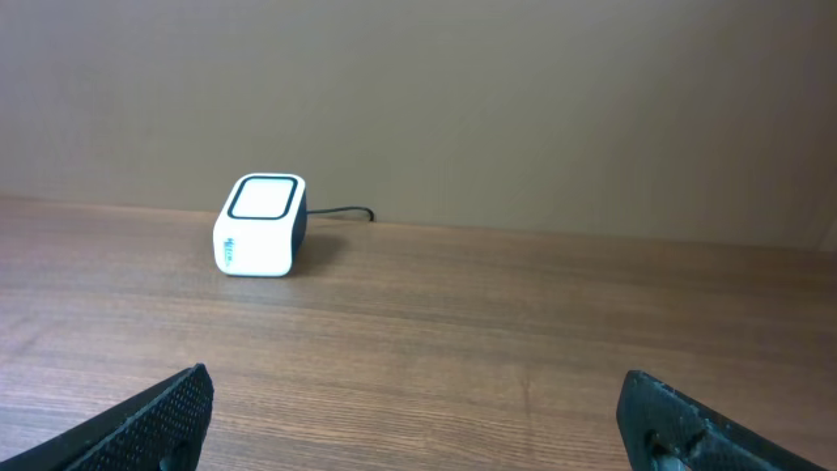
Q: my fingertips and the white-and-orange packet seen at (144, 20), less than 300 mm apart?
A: I can't see the white-and-orange packet here.
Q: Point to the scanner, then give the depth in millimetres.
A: (263, 226), 477 mm
